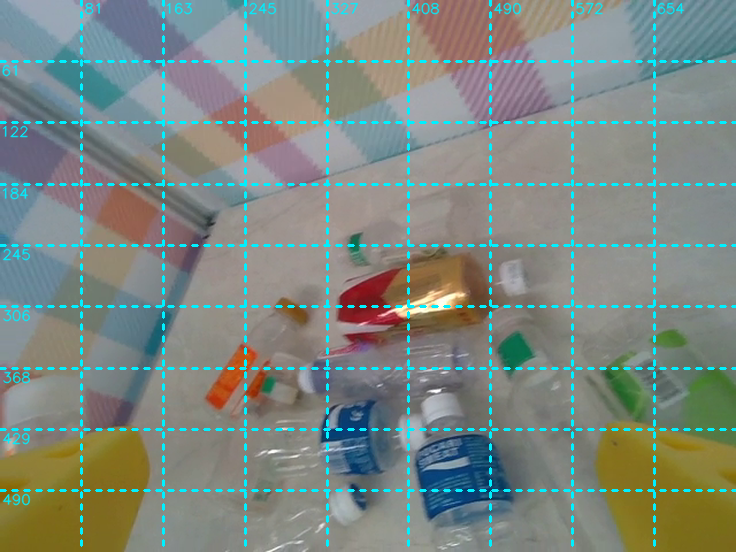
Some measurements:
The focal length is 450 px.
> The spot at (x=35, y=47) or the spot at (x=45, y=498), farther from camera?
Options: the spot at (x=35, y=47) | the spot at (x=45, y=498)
the spot at (x=35, y=47)
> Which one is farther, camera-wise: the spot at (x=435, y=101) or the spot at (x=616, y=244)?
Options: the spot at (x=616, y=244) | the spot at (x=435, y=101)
the spot at (x=435, y=101)
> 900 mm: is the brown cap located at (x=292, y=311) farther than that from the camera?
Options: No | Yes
No
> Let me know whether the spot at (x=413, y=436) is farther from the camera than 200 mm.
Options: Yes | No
Yes
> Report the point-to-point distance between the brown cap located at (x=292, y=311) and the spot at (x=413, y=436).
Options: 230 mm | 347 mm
230 mm
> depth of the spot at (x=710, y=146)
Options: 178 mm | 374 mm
374 mm
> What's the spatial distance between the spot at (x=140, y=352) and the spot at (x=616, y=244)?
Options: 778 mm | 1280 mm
778 mm
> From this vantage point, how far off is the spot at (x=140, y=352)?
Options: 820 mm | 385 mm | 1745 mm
820 mm
